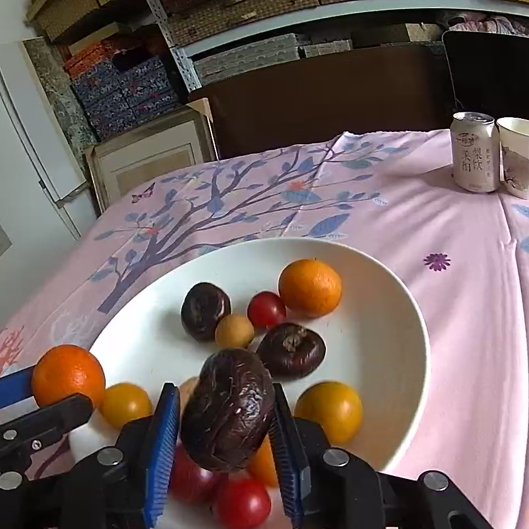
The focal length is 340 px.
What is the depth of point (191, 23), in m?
0.890
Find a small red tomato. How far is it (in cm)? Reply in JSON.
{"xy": [243, 505], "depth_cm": 14.3}
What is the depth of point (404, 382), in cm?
16.9
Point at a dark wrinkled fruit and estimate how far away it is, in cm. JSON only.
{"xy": [227, 413], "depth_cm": 9.6}
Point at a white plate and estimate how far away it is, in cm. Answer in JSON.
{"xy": [374, 336], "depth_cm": 21.5}
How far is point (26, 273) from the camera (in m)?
1.263
